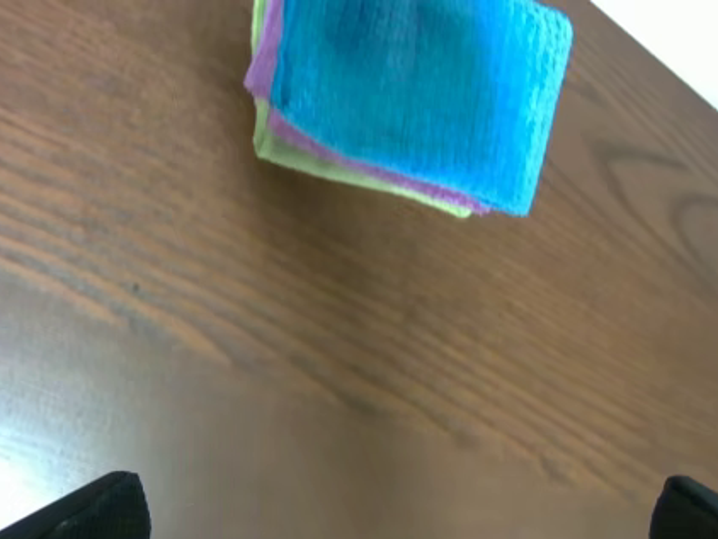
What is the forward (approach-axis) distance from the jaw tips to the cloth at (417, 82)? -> 22.8 cm
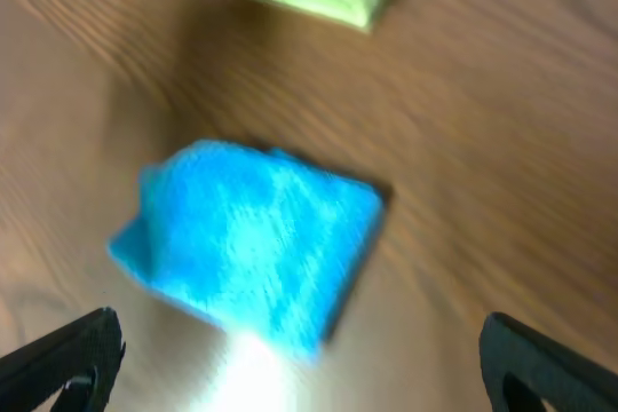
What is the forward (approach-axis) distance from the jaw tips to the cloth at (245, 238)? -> 14.3 cm
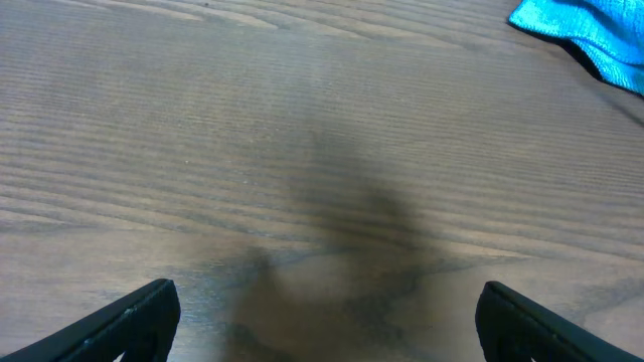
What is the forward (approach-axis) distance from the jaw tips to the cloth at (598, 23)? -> 24.0 cm
